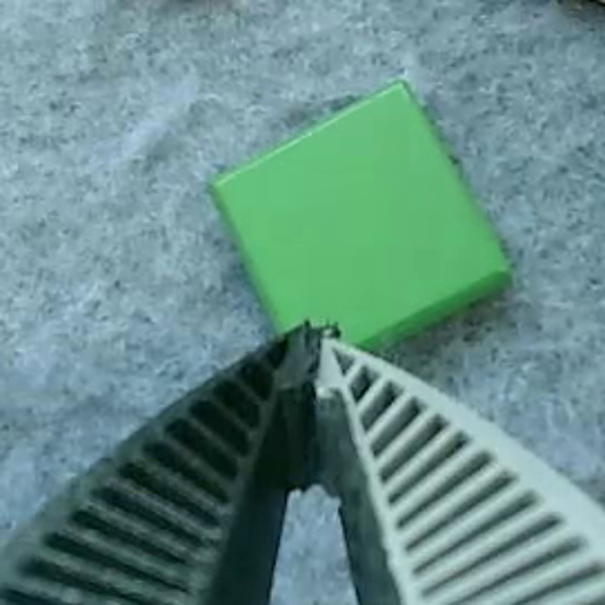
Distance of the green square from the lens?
150 millimeters.
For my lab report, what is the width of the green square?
35 millimeters.
